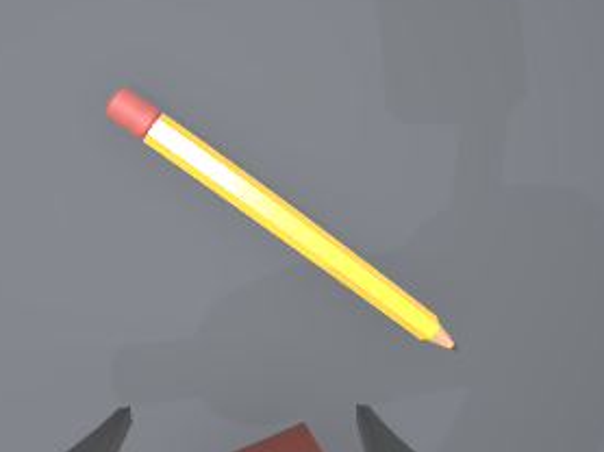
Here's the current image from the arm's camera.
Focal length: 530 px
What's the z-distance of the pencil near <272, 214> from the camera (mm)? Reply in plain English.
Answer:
Its depth is about 134 mm.
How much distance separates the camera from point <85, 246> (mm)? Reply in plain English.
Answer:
That's 129 mm.
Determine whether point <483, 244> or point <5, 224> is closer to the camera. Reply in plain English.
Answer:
Point <5, 224>.
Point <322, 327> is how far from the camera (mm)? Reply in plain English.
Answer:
About 151 mm from the camera.
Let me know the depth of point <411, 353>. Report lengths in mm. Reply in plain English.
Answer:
Close to 162 mm.
